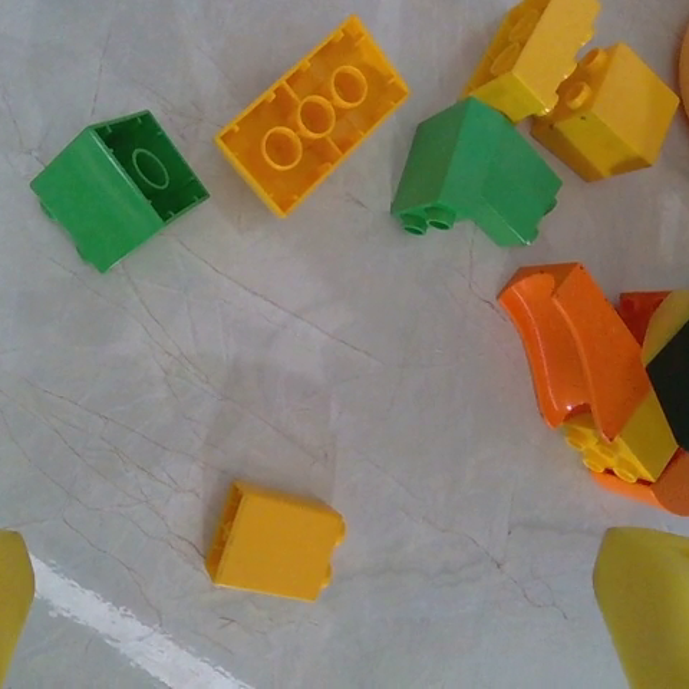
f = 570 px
Horizontal move in the image needed to bring the yellow brick at column 607, row 125 to the yellow lego at column 294, row 135: left.
For the yellow brick at column 607, row 125 to get to the green brick at column 119, row 183, it must be dragged across the image to the left.
